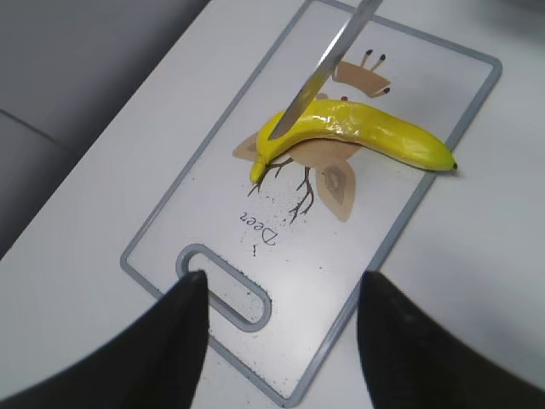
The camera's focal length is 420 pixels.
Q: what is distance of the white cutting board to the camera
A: Maybe 38.0 centimeters.
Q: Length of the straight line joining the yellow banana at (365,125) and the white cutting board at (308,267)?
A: roughly 13.8 centimeters
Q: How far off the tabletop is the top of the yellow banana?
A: It reaches 4.1 centimeters.
